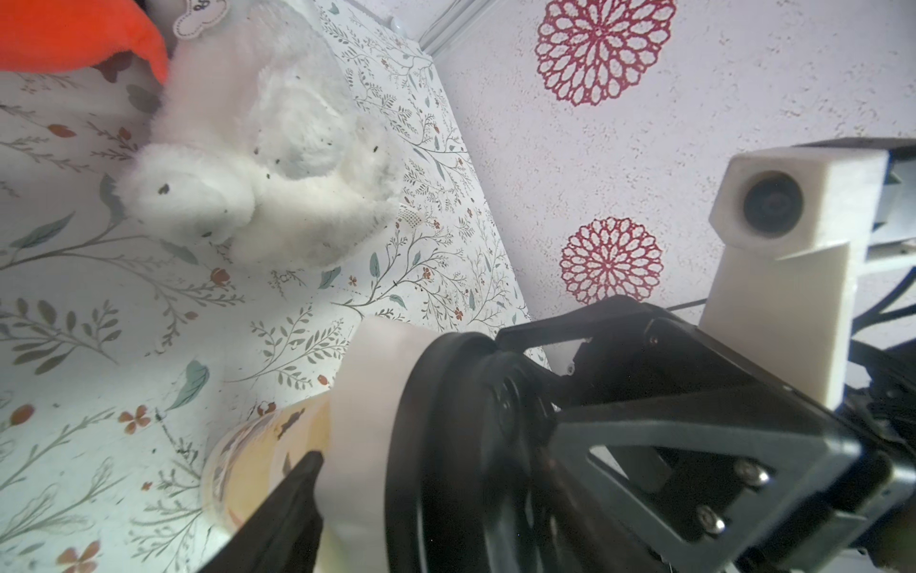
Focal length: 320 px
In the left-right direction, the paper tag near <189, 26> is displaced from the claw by 13.9 centimetres left.
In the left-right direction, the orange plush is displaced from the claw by 17.2 centimetres left.
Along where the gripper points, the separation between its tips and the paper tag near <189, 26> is 16.0 centimetres.
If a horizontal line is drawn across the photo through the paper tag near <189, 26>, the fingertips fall below it.
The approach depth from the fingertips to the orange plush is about 12.6 centimetres.
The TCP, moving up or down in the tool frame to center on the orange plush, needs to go 11.6 centimetres up.
